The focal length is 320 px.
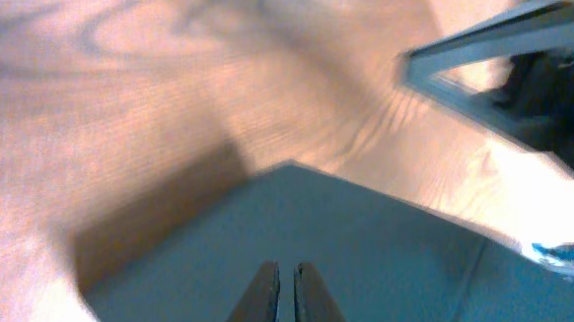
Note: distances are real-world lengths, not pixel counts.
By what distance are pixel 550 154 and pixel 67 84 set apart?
0.37m

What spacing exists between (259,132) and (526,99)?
30.3cm

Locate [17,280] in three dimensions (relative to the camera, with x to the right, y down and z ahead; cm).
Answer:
(-21.0, 9.3, 24.7)

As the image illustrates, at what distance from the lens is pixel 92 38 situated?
319 mm

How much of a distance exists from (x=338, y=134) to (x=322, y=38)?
16.5 centimetres

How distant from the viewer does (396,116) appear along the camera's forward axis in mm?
611

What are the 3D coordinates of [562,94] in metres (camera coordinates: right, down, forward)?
(0.127, -0.031, 0.145)

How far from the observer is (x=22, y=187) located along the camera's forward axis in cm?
26.1

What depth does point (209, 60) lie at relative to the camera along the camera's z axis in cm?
39.4

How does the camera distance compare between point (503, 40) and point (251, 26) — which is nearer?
point (503, 40)

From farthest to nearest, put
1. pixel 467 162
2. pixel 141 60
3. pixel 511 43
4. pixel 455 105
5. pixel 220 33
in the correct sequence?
pixel 467 162 → pixel 220 33 → pixel 141 60 → pixel 455 105 → pixel 511 43

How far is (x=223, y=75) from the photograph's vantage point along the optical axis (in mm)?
401

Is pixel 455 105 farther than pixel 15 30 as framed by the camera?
No

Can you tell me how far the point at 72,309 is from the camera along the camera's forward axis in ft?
0.86

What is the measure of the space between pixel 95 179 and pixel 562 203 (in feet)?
3.26

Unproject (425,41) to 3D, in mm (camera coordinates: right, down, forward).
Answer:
(328, -282, 754)

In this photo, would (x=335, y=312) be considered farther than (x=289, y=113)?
No

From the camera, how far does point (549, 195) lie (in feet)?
2.60

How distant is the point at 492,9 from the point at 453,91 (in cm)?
73.4

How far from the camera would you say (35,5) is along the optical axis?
29.7cm

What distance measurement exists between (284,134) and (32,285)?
305 millimetres

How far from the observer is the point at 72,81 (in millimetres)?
300

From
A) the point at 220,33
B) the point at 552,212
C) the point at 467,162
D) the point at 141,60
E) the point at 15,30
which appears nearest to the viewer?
the point at 15,30
